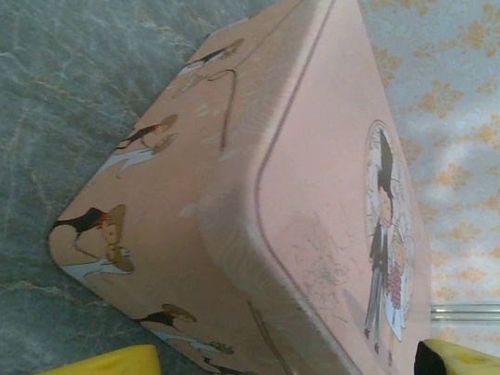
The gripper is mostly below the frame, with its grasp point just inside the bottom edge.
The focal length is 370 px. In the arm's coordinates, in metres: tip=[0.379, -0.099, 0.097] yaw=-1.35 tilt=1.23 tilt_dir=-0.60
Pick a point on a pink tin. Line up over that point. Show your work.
Pink tin: pixel (249, 224)
Going straight down, the gripper lands at: (80, 348)
Offset right in the picture ≈ -0.020 m, after correcting for the viewing angle (in raw pixels, the point is right of the landing spot)
Offset up in the picture ≈ 0.031 m
Picture right, in the arm's axes = (cos(yaw), sin(yaw)) = (cos(-1.35), sin(-1.35)) = (0.219, -0.976)
Picture up, in the arm's axes = (-sin(yaw), cos(yaw)) = (0.976, 0.219)
Move = offset right · picture right + offset up · picture up = -0.020 · (0.219, -0.976) + 0.031 · (0.976, 0.219) = (0.026, 0.026) m
New position = tip + move = (0.379, -0.099) + (0.026, 0.026) = (0.405, -0.073) m
Length of the move = √(0.026² + 0.026²) = 0.037 m
Already lined up (within 0.02 m)? 0.037 ≥ 0.02, so no
